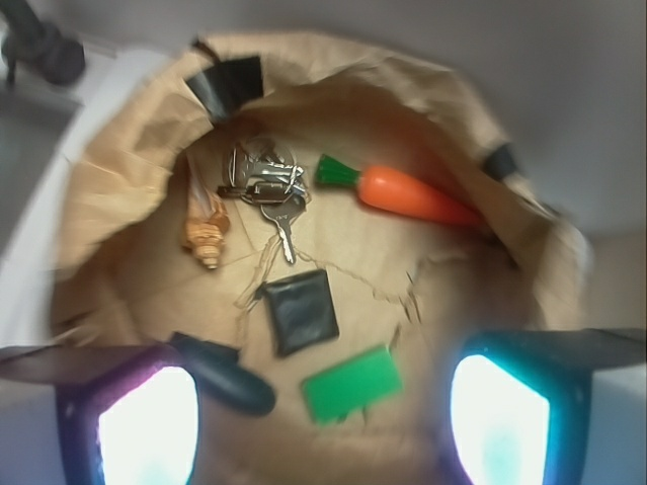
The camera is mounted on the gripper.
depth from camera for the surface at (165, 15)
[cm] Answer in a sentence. In camera coordinates, the surface at (165, 15) has a depth of 22.6 cm.
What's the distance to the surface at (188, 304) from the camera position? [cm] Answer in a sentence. Measured from the camera, the surface at (188, 304) is 22.1 cm away.
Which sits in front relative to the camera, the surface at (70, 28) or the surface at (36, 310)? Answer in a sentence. In the depth comparison of the surface at (70, 28) and the surface at (36, 310), the closer one is the surface at (36, 310).
